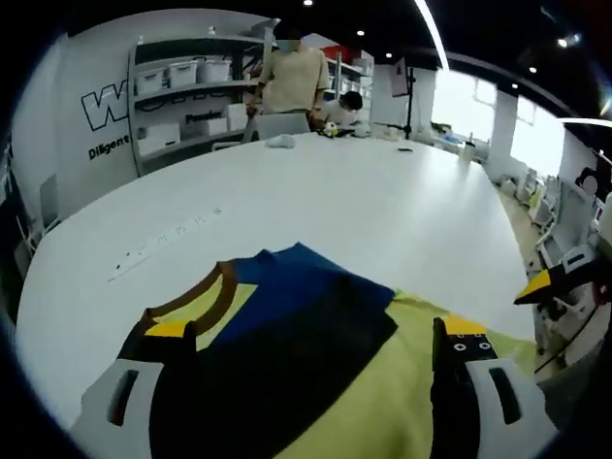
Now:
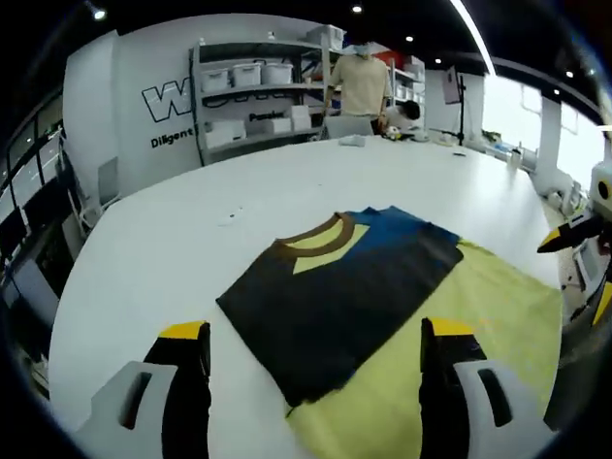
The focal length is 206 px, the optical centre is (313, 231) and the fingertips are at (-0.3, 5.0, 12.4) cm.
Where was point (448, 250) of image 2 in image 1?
[373, 321]
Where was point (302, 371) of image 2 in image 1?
out of view
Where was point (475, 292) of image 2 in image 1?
[409, 388]
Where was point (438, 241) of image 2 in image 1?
[359, 305]
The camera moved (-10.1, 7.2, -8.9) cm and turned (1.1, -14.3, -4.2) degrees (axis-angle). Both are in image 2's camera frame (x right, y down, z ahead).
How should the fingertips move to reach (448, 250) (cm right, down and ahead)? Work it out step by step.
In image 1: (373, 321)
Lens distortion: large, but it has little effect on this depth
Without the rotation = (373, 321) rotated by (-1.1, 14.3, 4.2) degrees = (427, 343)
Shift in y = 343 - 250 = 93 px
Pixels from centre = 343 - 231 = 112 px
Depth = (focal length × move down - pixels from centre × move ahead) / shift = (206 × 7.2 - 112 × (-8.9)) / 93 = (1483.2 - (-996.8)) / 93 = 2480 / 93 = 26.7 cm
Right of the camera ≈ 20.8 cm
Down from the camera ≈ 3.1 cm
From the fingertips = (right, down, depth) - fingertips = (20.8, 3.1, 26.7) - (-0.3, 5.0, 12.4) = (21.1, -1.9, 14.3) cm
Between the fingers? no
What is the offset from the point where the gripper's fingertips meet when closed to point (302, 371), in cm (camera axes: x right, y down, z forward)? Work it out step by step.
In image 1: out of view, so can't triangulate
Estimated depth ≈ 14.1 cm
Right of the camera ≈ -0.9 cm
Down from the camera ≈ 11.5 cm
From the fingertips = (right, down, depth) - fingertips = (-0.9, 11.5, 14.1) - (-0.3, 5.0, 12.4) = (-0.6, 6.5, 1.7) cm
Between the fingers? no
